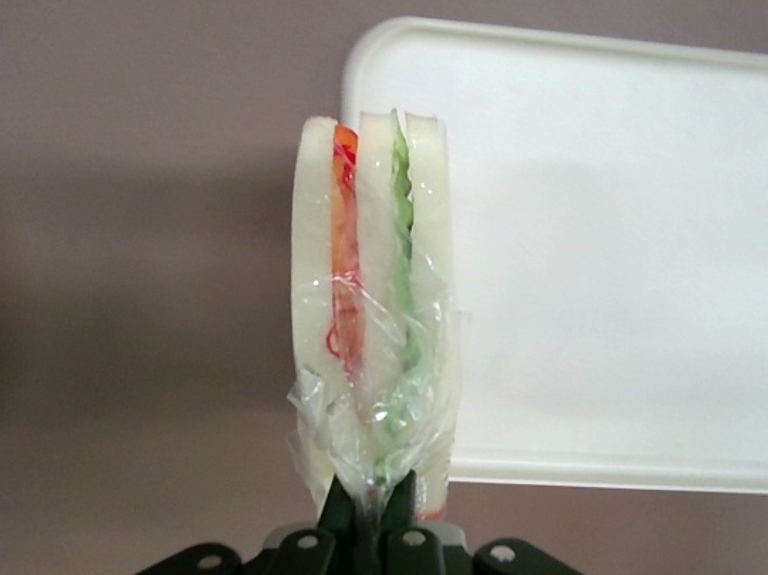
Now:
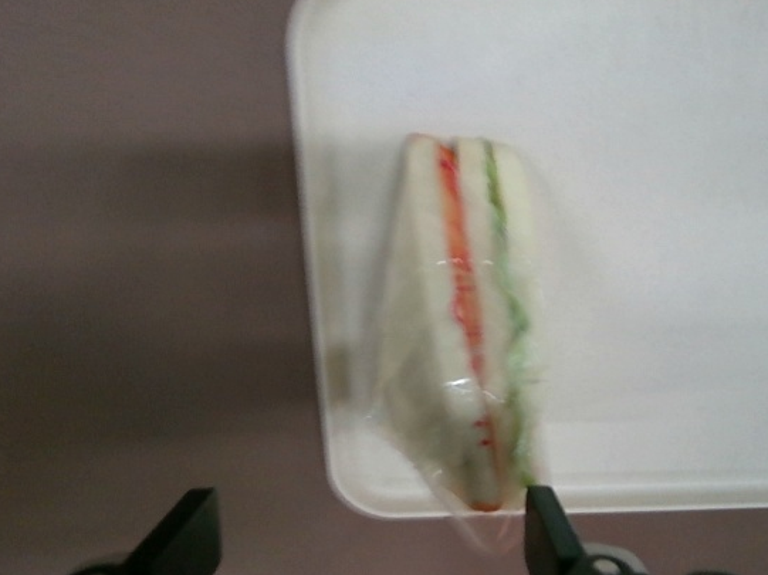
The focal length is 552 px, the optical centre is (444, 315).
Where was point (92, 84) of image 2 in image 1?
[188, 93]
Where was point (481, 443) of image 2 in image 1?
moved
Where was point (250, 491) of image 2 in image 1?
[266, 447]
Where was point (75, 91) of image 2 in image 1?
[173, 97]
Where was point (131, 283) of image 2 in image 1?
[192, 255]
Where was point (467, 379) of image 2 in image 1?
moved
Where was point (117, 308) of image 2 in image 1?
[176, 276]
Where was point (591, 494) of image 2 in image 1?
[558, 470]
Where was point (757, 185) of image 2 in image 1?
[703, 219]
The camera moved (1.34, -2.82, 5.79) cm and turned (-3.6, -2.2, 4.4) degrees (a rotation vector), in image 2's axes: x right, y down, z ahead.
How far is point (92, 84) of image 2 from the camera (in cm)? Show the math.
Match in image 1: (188, 93)
Lens distortion: small
With the camera's turn undone = (188, 93) rotated by (3.6, 2.2, -4.4) degrees = (189, 76)
Disparity in x = 189 - 92 = 97 px
Pixels from centre = 189 - 444 = -255 px
Depth = (focal length * move right - pixels from centre * move ahead) / disparity = (552 * 1.34 - (-255) * 5.79) / 97 = (739.68 - (-1476.45)) / 97 = 2216.13 / 97 = 22.8 cm
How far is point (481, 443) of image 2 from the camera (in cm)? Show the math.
Match in image 1: it moved, so can't triangulate
Depth: about 19.4 cm
